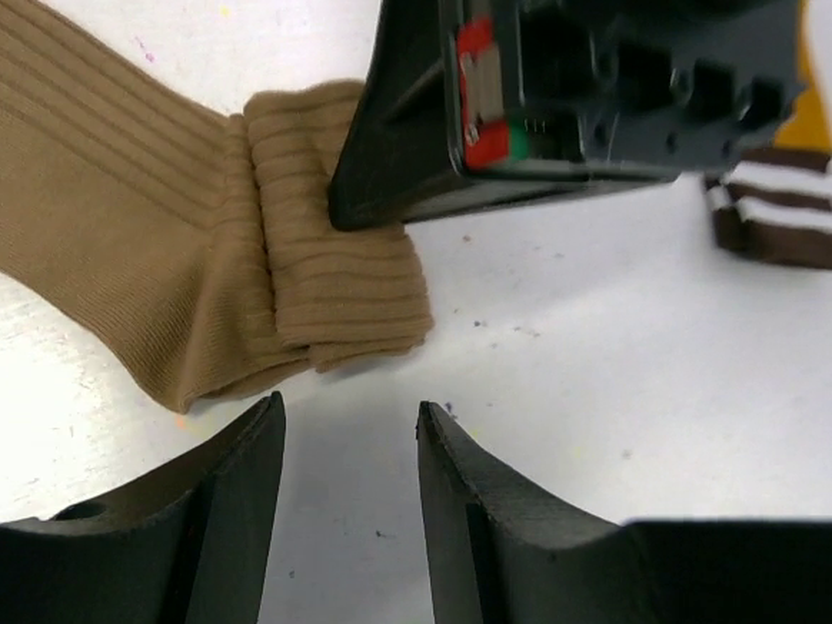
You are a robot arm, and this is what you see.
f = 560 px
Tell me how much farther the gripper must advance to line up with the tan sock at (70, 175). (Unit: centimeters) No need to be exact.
6
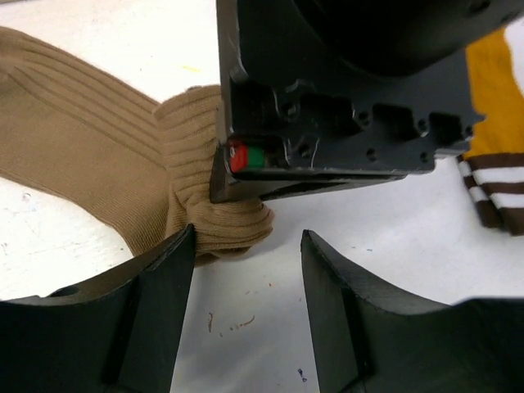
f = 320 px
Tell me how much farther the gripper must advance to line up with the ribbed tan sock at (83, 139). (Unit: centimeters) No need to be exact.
5
